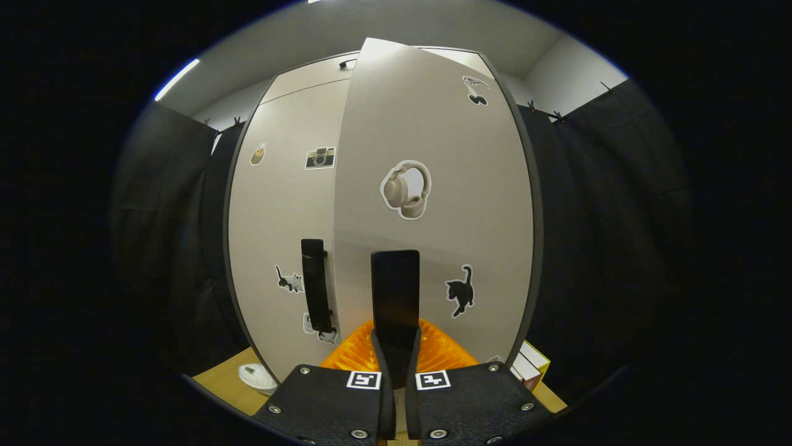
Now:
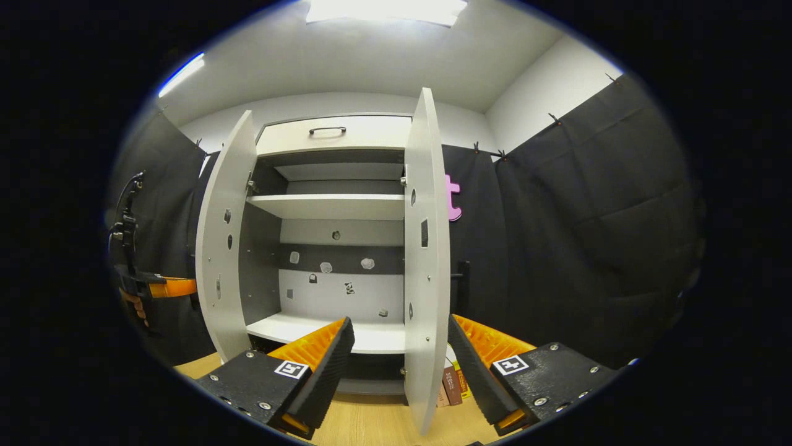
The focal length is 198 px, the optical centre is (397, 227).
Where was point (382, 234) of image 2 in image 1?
hidden
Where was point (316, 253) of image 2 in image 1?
hidden
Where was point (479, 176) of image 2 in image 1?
[542, 136]
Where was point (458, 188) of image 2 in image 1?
hidden
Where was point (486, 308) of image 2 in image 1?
[551, 290]
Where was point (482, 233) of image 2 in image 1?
[553, 201]
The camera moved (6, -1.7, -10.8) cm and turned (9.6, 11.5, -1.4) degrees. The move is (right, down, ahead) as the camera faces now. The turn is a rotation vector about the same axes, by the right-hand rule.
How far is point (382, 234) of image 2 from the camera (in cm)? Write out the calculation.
Match in image 1: hidden, so can't triangulate
Depth by eye ≈ 44.3 cm
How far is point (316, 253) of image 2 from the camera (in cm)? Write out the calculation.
Match in image 1: hidden, so can't triangulate
Depth by eye ≈ 41.4 cm
